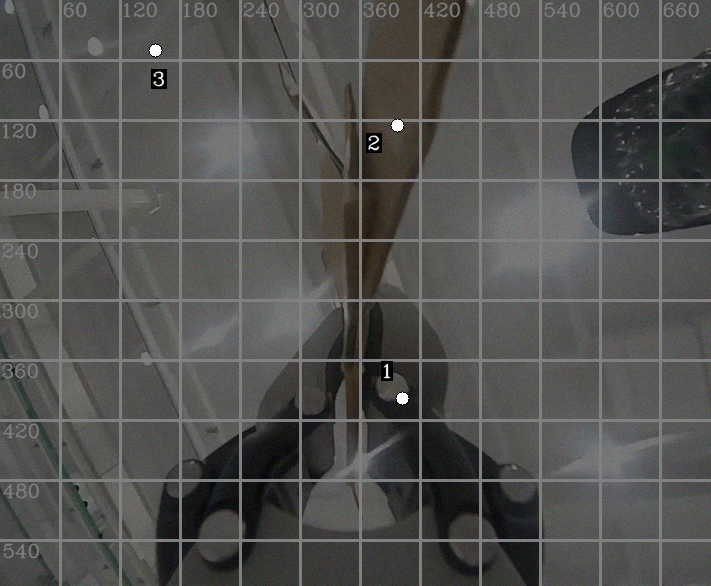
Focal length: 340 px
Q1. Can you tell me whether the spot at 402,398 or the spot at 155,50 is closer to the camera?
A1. spot at 402,398

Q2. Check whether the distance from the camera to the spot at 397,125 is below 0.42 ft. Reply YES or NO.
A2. YES.

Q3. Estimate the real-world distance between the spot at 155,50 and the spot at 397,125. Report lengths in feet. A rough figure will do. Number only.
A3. 15

